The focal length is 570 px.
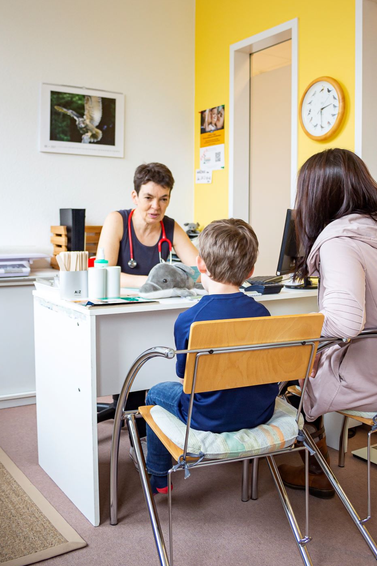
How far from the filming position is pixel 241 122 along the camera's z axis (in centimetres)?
405

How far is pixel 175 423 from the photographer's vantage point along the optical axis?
1656 mm

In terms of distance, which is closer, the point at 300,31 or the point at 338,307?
the point at 338,307

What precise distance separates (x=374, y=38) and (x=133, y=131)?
1.87 m

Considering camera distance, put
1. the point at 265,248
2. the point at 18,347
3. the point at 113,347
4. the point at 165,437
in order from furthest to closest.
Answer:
the point at 265,248, the point at 18,347, the point at 113,347, the point at 165,437

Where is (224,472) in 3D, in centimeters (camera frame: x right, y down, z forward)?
(15, 80, 242)

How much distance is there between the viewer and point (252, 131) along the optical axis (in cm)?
412

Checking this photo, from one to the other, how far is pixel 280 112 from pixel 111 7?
4.66 ft

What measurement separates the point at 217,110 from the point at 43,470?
2819 millimetres

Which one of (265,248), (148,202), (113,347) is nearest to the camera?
(113,347)

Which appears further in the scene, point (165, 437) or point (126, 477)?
point (126, 477)

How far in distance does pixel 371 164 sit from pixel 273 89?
1282mm

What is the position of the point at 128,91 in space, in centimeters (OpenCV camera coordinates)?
(-44, -141, 412)

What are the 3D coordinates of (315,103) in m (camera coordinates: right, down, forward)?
(0.73, -1.03, 3.20)

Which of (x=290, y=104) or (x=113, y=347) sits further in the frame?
(x=290, y=104)

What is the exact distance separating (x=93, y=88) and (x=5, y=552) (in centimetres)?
309

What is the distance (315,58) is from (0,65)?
1.99 m

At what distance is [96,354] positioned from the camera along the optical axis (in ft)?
6.55

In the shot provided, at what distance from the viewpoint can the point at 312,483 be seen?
221 cm

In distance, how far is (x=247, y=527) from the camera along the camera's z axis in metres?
1.97

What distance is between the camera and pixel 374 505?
2118mm

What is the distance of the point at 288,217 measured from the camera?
2.44 meters

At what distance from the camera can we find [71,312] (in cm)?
203
